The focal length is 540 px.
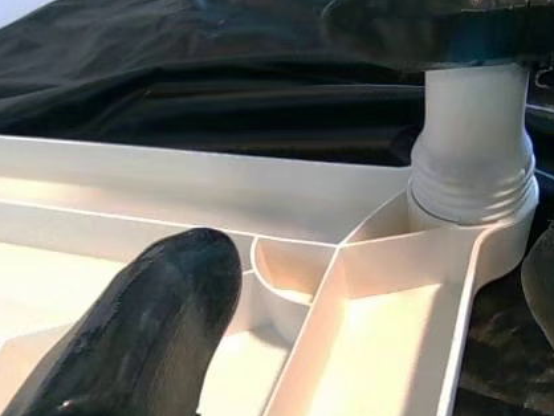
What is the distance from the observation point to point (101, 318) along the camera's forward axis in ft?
0.228

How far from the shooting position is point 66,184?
0.305 meters

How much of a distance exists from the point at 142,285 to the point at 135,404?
0.058ft

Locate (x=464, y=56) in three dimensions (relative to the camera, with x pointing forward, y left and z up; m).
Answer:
(0.150, -0.055, 0.044)

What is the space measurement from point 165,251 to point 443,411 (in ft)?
0.350

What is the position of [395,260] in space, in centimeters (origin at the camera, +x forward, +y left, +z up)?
(21.2, -4.8, -2.1)

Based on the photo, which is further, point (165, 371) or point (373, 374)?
point (373, 374)

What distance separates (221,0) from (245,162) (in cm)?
27.8

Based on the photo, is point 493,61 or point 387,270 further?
point 387,270

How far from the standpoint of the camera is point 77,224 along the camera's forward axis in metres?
0.261

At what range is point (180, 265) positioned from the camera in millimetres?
83

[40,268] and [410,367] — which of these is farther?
[40,268]

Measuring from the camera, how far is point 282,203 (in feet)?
0.847

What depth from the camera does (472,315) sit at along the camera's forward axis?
0.204 m

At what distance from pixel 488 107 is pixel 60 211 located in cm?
19.6

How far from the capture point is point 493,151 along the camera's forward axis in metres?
0.193

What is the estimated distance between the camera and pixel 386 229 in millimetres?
226

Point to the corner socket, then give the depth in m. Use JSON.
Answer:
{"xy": [472, 190], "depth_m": 0.200}
